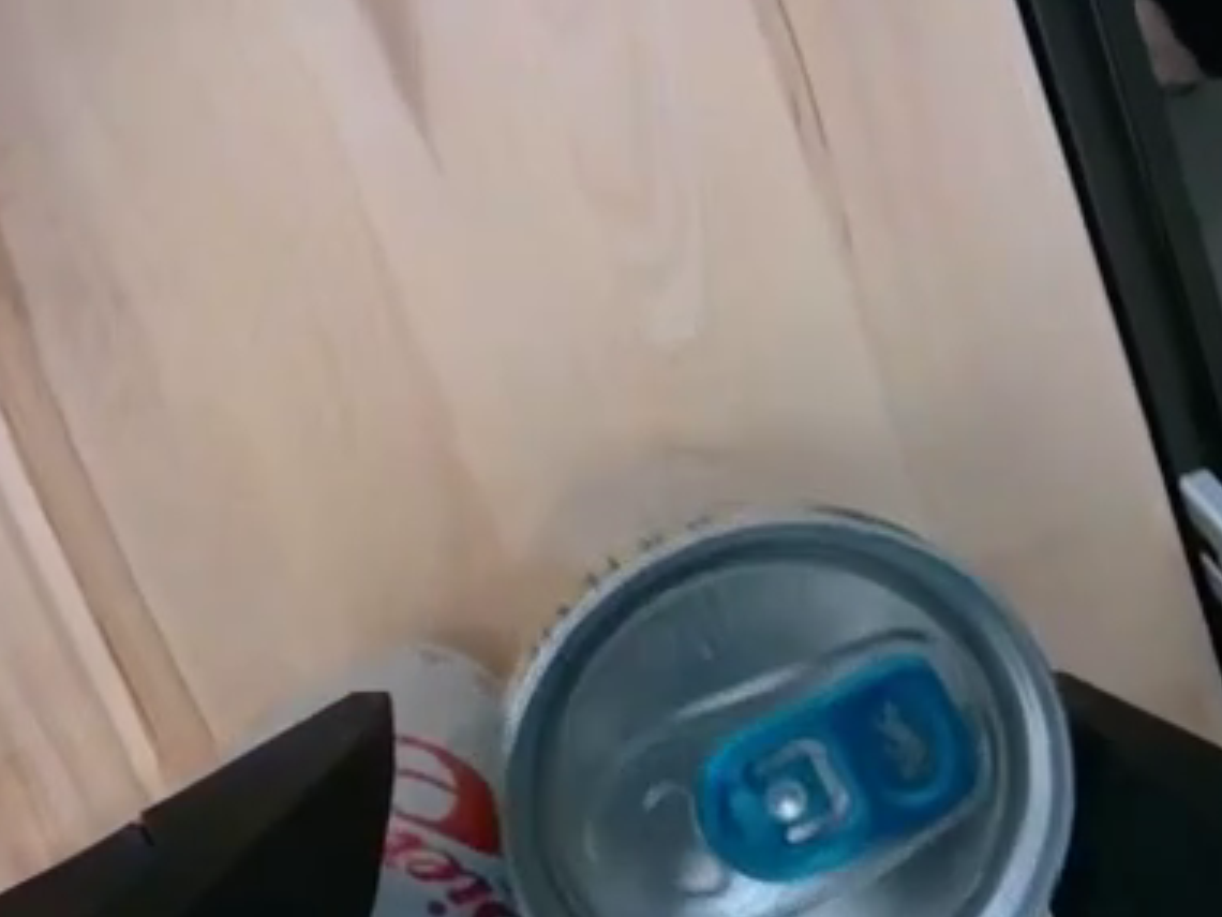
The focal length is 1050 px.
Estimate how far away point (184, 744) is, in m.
0.23
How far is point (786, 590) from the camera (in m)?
0.09
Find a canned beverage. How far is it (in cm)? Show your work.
Location: (786, 731)
Edges: (506, 789), (1069, 789)
Size in pixels = 1069 − 506 = 563 px
True size ≈ 5.0 cm
Depth = focal length × true size / size in pixels = 1050 × 5.0 / 563 = 9.3 cm
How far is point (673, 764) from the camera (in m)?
0.09
